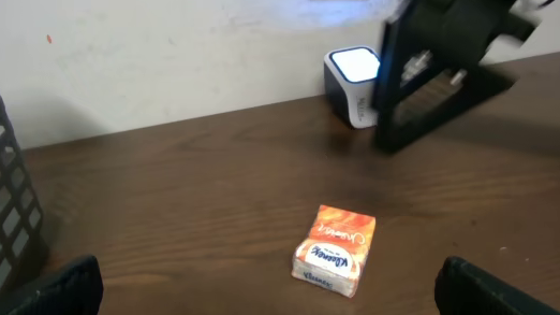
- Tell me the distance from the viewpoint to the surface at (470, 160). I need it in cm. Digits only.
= 43.2
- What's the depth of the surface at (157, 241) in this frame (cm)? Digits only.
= 36.6
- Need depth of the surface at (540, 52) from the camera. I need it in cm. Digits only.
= 71.6
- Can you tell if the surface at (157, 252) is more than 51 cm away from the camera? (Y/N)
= N.
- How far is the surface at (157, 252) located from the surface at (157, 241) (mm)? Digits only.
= 17
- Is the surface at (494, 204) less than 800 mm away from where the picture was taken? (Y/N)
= Y.
